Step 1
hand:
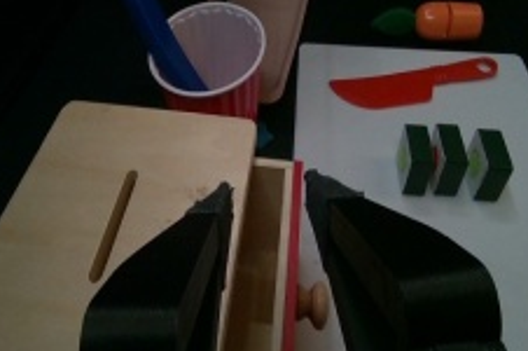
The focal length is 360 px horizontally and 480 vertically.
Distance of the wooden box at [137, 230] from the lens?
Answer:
Estimated at 8.1 inches.
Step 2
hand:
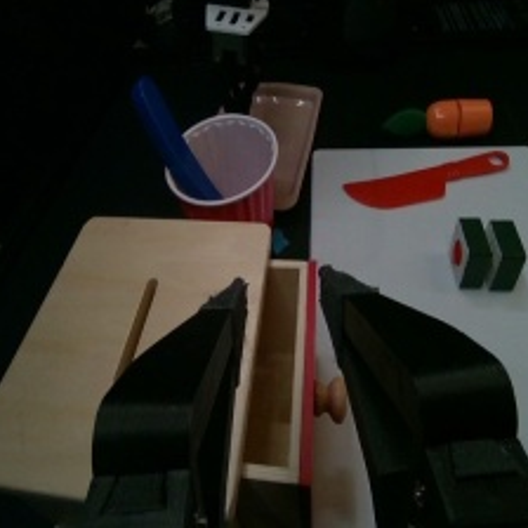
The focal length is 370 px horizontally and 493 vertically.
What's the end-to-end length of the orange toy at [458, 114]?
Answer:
My estimate is 2.9 inches.
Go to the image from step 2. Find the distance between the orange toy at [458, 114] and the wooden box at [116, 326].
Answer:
Looks like 16.4 inches.
